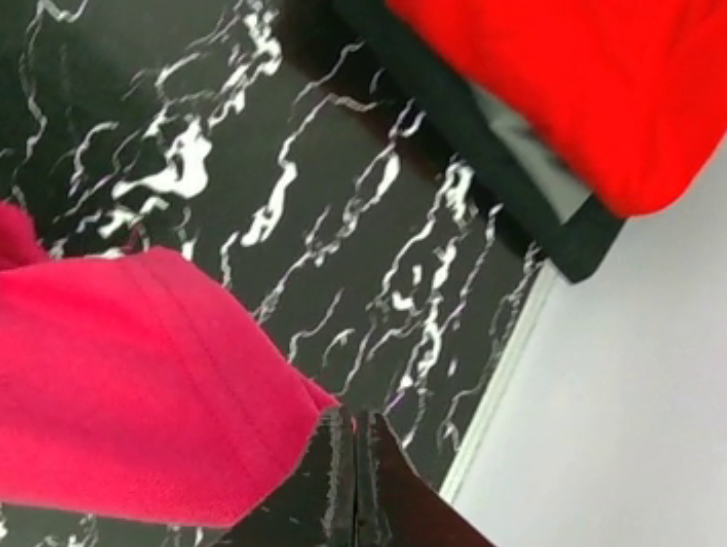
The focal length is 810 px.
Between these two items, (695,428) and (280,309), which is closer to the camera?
(280,309)

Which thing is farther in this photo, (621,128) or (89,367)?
(621,128)

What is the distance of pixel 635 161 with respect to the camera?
495mm

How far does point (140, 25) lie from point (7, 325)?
0.667 ft

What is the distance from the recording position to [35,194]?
0.371m

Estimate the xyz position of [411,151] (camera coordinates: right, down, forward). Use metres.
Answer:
(0.030, -0.075, 0.502)

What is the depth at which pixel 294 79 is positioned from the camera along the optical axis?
1.478 feet

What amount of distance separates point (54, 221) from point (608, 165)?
31.8cm

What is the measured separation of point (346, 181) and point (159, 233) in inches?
4.69

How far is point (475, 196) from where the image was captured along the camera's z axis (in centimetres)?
53.6

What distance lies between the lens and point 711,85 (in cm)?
49.7

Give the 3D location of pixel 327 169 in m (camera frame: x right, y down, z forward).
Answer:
(-0.021, -0.059, 0.466)

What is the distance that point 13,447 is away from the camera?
230 millimetres

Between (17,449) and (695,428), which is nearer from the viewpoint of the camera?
(17,449)

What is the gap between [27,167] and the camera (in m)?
0.368

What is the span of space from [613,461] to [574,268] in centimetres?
13.6

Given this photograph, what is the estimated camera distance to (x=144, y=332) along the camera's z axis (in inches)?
9.41

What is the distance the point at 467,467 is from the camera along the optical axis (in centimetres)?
54.4

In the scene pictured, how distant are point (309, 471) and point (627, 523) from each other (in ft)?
1.411

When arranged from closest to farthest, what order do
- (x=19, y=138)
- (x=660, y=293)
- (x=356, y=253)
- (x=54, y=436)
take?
(x=54, y=436) < (x=19, y=138) < (x=356, y=253) < (x=660, y=293)

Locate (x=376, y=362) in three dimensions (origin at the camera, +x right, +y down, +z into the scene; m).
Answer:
(0.008, 0.055, 0.492)

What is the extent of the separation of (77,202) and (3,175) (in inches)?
1.35

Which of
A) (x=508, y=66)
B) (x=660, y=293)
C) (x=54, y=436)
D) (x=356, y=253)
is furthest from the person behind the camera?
(x=660, y=293)
